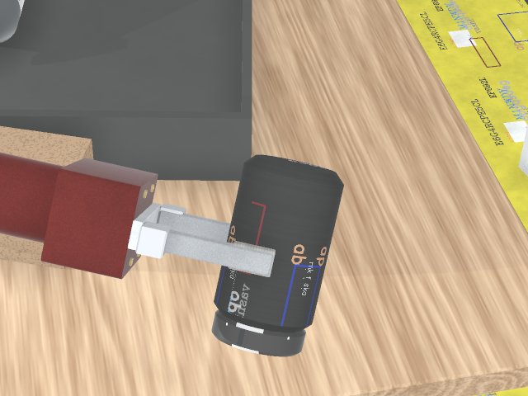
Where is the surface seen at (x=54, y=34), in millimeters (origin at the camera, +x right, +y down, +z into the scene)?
(-233, -182, 1293)

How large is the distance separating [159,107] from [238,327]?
1.771 ft

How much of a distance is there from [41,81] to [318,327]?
0.440 meters

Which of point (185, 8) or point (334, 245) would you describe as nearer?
point (334, 245)

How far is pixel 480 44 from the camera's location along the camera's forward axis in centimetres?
267.0

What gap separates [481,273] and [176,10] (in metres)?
0.509

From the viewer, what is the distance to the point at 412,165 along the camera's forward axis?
1140 millimetres

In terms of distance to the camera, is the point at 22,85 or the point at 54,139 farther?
the point at 22,85

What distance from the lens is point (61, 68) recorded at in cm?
124.5

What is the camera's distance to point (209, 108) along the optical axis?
1.197 metres

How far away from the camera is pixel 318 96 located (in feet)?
4.009

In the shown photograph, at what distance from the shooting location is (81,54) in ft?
4.150

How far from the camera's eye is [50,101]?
1.200 m

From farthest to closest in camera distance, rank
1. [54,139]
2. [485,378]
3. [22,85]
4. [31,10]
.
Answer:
[31,10]
[22,85]
[54,139]
[485,378]

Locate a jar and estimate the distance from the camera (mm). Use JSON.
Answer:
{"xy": [300, 242], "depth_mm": 682}

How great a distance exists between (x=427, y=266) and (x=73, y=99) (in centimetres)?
41.5

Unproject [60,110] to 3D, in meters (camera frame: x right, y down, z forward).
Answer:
(-0.187, -0.080, 1.070)

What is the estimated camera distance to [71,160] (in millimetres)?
1021
